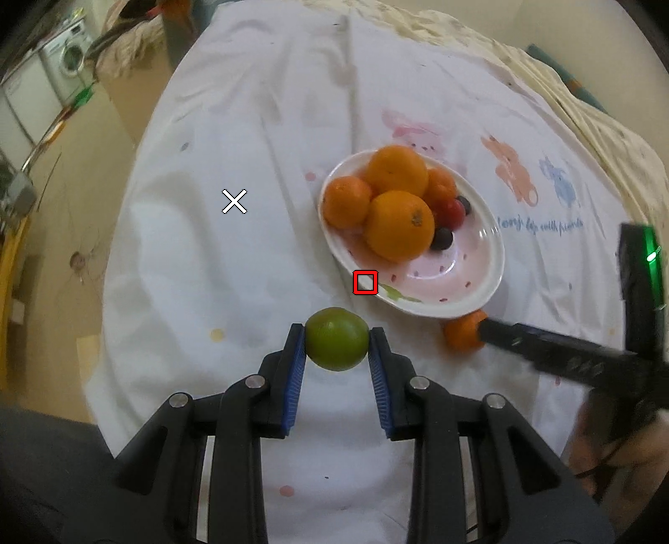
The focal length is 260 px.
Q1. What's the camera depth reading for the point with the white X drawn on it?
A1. Approximately 20.6 centimetres.

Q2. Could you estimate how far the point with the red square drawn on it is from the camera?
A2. Approximately 19.4 centimetres.

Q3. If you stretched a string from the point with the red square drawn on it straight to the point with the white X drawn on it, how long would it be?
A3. Approximately 13.0 centimetres.

